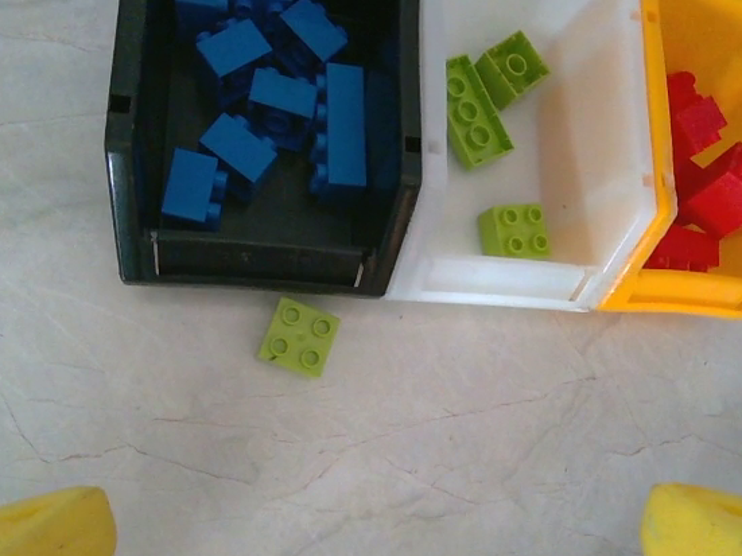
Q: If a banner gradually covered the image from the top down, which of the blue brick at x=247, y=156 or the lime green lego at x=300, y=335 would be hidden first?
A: The blue brick
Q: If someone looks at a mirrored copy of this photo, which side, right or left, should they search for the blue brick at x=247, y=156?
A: Right
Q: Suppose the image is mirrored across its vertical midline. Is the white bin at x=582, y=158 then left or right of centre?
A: Left
